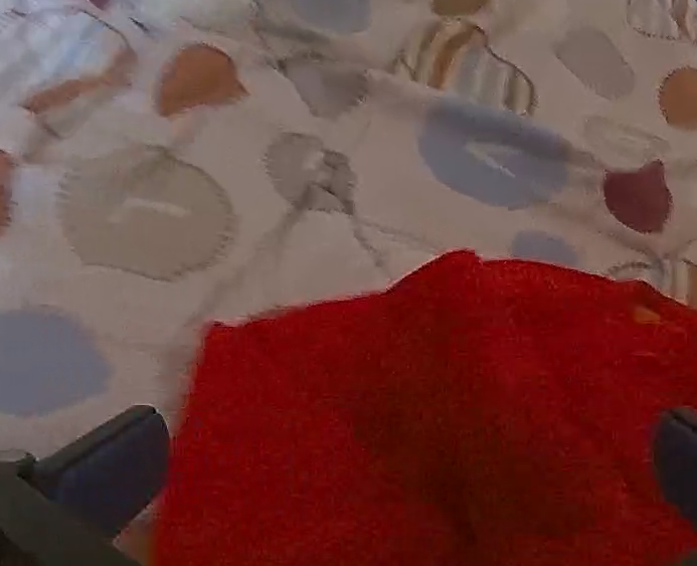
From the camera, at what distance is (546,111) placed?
38.8 centimetres

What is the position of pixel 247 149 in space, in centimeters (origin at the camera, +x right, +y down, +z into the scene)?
(-4.3, -5.6, 31.3)

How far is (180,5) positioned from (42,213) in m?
0.15

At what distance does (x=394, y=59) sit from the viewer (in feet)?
1.24

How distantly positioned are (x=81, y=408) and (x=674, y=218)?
0.882ft

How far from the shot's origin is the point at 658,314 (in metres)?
0.27

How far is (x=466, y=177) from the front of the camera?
0.33 metres

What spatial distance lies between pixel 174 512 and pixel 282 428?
1.58 inches

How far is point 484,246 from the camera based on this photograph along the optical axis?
1.004ft

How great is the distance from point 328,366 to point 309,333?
0.58 inches

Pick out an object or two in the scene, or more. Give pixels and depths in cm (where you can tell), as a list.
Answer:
- red knitted garment (504, 444)
- patterned duvet (102, 42): 32.6 cm

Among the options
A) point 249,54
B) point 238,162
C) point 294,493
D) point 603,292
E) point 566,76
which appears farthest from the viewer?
point 566,76

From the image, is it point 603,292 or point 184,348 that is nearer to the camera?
point 184,348

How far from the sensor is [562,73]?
0.41 metres

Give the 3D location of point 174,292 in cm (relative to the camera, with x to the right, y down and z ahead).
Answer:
(-5.9, 0.3, 25.1)

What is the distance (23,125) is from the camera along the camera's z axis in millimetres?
278

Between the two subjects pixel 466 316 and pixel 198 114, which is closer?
pixel 466 316

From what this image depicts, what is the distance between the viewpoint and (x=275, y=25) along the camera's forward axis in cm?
36.6
